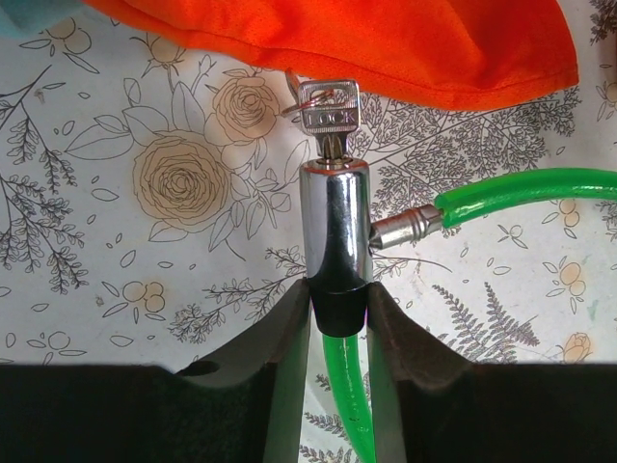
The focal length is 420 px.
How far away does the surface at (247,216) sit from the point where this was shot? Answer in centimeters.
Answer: 18.4
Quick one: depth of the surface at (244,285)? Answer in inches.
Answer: 7.4
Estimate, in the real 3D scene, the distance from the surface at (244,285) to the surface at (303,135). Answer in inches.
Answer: 2.8
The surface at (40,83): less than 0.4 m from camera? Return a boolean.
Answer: True
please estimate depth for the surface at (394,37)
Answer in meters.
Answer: 0.171
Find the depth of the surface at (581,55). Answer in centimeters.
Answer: 19.0
